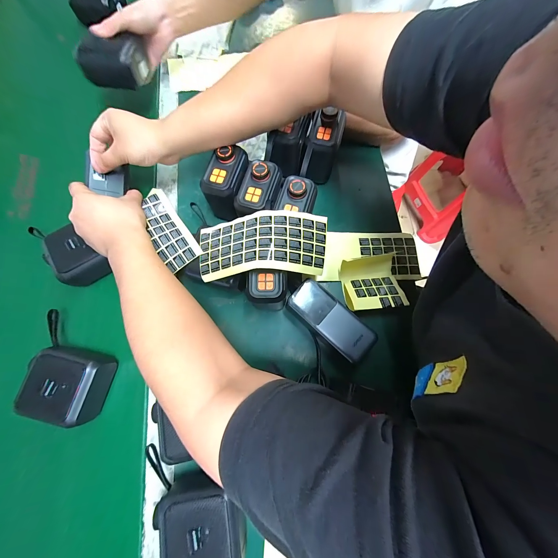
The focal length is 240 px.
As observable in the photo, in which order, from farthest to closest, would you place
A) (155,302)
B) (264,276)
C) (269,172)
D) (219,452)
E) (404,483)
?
(269,172), (264,276), (155,302), (219,452), (404,483)

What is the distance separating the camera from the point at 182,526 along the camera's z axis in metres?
0.268

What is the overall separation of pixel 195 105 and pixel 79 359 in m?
0.371

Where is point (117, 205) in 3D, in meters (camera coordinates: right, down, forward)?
(-0.216, -0.098, 0.317)

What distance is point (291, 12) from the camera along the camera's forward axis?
576 millimetres

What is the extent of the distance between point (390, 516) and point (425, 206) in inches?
51.69

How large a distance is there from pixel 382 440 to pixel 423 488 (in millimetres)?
24

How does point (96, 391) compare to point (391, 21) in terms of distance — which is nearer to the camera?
point (391, 21)

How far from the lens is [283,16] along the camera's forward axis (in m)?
0.573

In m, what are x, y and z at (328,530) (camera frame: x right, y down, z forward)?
(0.025, 0.125, 0.119)

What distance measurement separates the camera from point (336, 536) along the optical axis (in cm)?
11.6

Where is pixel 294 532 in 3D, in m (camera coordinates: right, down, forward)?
(0.008, 0.137, 0.128)

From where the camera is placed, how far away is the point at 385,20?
0.818 ft

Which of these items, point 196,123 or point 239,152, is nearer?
point 196,123

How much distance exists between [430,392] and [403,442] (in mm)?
109

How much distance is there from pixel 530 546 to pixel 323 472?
0.079 metres

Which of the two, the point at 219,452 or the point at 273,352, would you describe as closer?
the point at 219,452

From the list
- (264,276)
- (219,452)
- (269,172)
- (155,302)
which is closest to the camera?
(219,452)

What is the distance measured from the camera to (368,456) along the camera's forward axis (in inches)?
5.01

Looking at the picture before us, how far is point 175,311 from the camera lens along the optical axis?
0.231 metres

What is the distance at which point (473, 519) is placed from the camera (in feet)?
0.315

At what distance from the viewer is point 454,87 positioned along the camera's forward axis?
201 mm

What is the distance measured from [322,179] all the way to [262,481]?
42.3 cm
